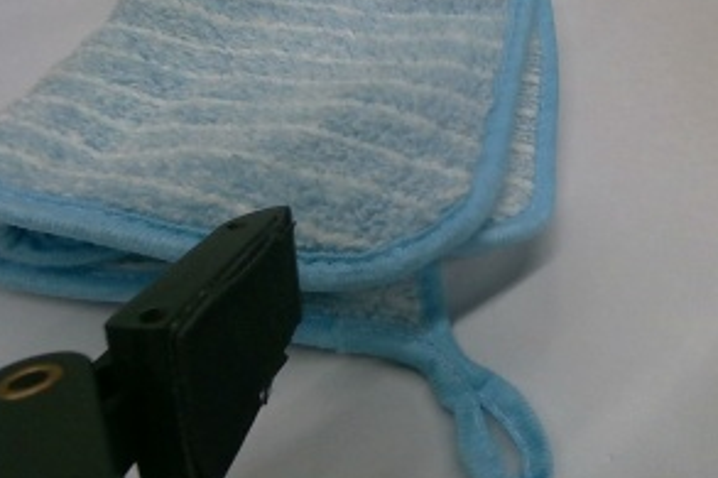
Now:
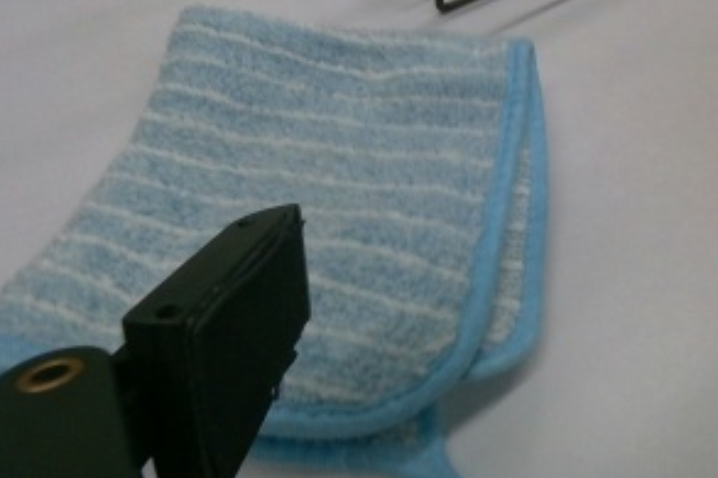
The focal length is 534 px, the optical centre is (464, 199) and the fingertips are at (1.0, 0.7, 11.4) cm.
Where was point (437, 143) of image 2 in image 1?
[442, 26]
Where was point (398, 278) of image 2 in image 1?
[403, 135]
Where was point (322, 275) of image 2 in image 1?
[320, 126]
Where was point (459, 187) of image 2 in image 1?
[467, 63]
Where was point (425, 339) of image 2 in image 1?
[434, 191]
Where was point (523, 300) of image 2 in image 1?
[535, 181]
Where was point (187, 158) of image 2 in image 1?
[170, 37]
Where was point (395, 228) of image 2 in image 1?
[399, 92]
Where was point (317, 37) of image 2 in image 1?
out of view
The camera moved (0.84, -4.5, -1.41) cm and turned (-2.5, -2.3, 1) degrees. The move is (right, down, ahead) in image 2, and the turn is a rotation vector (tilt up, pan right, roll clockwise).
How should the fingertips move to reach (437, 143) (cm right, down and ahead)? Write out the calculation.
In image 1: (442, 26)
Lens distortion: small
With the camera's turn undone = (442, 26) rotated by (2.5, 2.3, -1) degrees = (460, 0)
Shift in y = 0 - 143 = -143 px
Pixels from centre = 0 - 199 = -199 px
Depth = (focal length × move down - pixels from centre × move ahead) / shift = (534 × (-4.5) - (-199) × (-1.41)) / (-143) = (-2403 - 280.59) / (-143) = -2683.59 / (-143) = 18.8 cm
Right of the camera = (x - centre x) × depth / focal length = (437 - 464) × 18.8 / 534 = -1.0 cm
Down from the camera = (y - centre y) × depth / focal length = (143 - 199) × 18.8 / 534 = -2.0 cm
From the fingertips = (right, down, depth) - fingertips = (-1.0, -2.0, 18.8) - (1.0, 0.7, 11.4) = (-2.0, -2.7, 7.4) cm
Between the fingers? no
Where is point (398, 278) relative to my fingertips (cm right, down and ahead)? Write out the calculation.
In image 1: (403, 135)
Lens distortion: small
With the camera's turn undone = (403, 135) rotated by (2.5, 2.3, -1) degrees = (423, 112)
Shift in y = 112 - 278 = -166 px
Pixels from centre = 112 - 199 = -87 px
Depth = (focal length × move down - pixels from centre × move ahead) / shift = (534 × (-4.5) - (-87) × (-1.41)) / (-166) = (-2403 - 122.67) / (-166) = -2525.67 / (-166) = 15.2 cm
Right of the camera = (x - centre x) × depth / focal length = (398 - 464) × 15.2 / 534 = -1.9 cm
Down from the camera = (y - centre y) × depth / focal length = (278 - 199) × 15.2 / 534 = 2.2 cm
From the fingertips = (right, down, depth) - fingertips = (-1.9, 2.2, 15.2) - (1.0, 0.7, 11.4) = (-2.9, 1.5, 3.8) cm
Between the fingers? no
